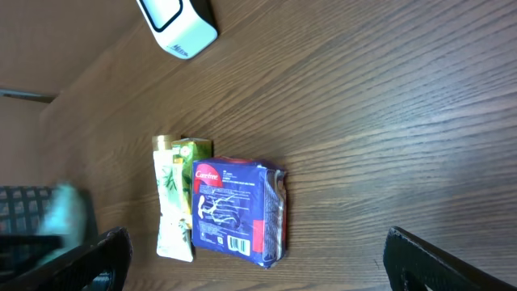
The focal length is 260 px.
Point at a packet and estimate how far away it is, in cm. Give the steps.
Position in the image: (239, 198)
Edge pixels: (239, 159), (239, 256)
Apparent span = 256 − 159 = 97 px
Physical span ≈ 11.7 cm
Distance from the camera = focal length × physical span ÷ apparent span = 260 × 11.7 ÷ 97 = 31.4 cm
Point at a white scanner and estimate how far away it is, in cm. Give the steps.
Position in the image: (180, 18)
Edge pixels: (151, 29), (216, 29)
Apparent span = 216 − 151 = 65 px
Physical span ≈ 10.4 cm
Distance from the camera = focal length × physical span ÷ apparent span = 260 × 10.4 ÷ 65 = 41.6 cm
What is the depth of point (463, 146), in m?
0.24
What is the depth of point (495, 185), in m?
0.23
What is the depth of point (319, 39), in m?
0.33
